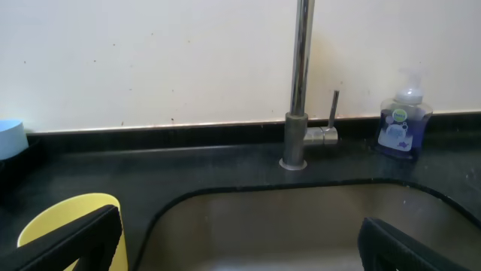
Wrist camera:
[request] Nudge the faucet a little rightward in the picture: are the yellow cup and the faucet then closer together or further apart?
[reply] further apart
[request] Moving a pointer leftward across the image, is the faucet reached after the soap bottle located at [406, 114]?
[reply] yes
[request] To tow the soap bottle located at [406, 114] over to the yellow cup, which way should the robot drag it, right or left?
[reply] left
